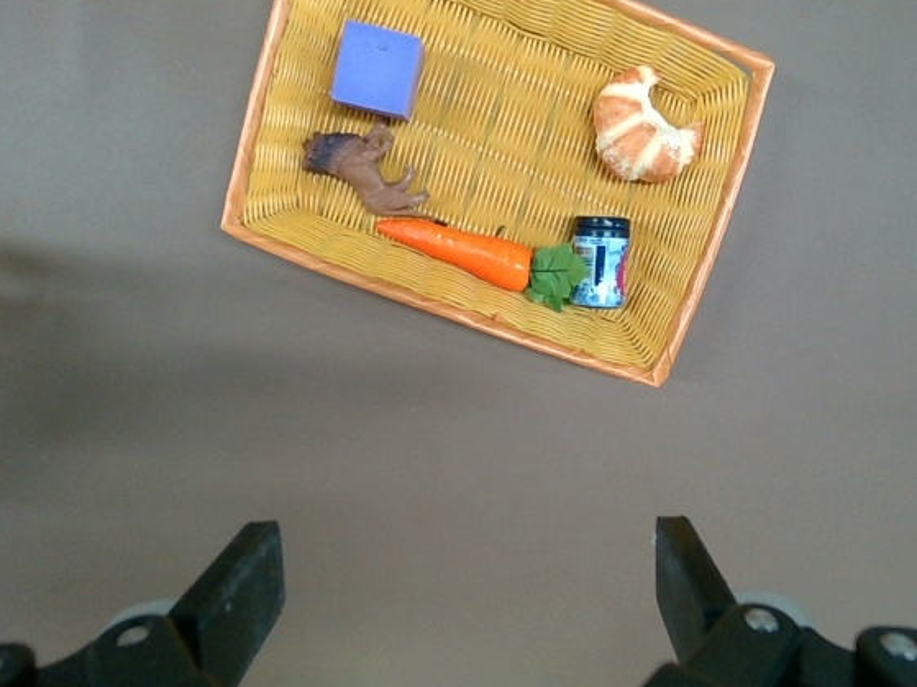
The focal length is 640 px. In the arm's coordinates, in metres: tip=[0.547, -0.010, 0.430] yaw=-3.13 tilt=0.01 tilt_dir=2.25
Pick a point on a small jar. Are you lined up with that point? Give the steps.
Small jar: pixel (599, 236)
Going straight down, the gripper lands at: (493, 309)
Error right in the picture ≈ 0.092 m
Error up in the picture ≈ 0.061 m
Picture right, in the arm's axes = (cos(yaw), sin(yaw)) = (cos(-3.13), sin(-3.13)) = (-1.000, -0.012)
Picture up, in the arm's axes = (-sin(yaw), cos(yaw)) = (0.012, -1.000)
Move = error right × picture right + error up × picture up = 0.092 × (-1.000, -0.012) + 0.061 × (0.012, -1.000) = (-0.091, -0.062) m
Goal = tip + move = (0.547, -0.010) + (-0.091, -0.062) = (0.456, -0.072) m
Distance to move = √((-0.091)² + (-0.062)²) = 0.110 m
Lined up (within 0.02 m)? 0.110 ≥ 0.02, so no
